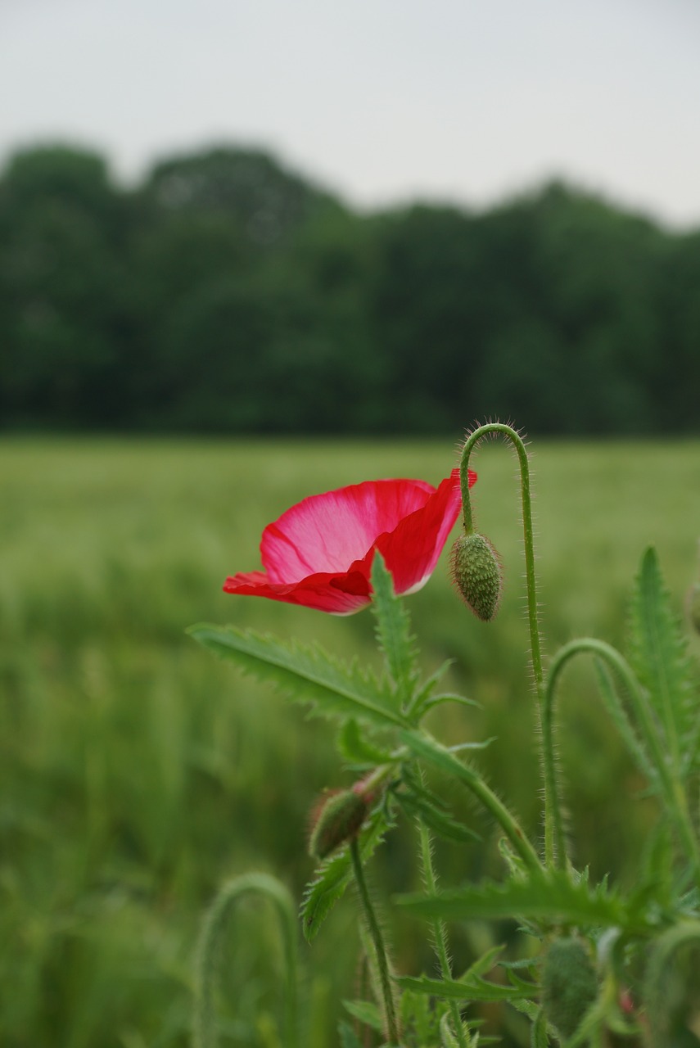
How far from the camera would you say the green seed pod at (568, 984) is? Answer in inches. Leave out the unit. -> 11.1
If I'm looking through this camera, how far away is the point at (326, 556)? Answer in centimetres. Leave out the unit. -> 40.6
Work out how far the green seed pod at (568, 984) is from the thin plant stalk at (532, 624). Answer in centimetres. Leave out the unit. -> 8.6
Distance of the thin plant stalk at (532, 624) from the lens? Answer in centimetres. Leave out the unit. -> 34.0
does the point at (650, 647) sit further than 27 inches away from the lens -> Nope.
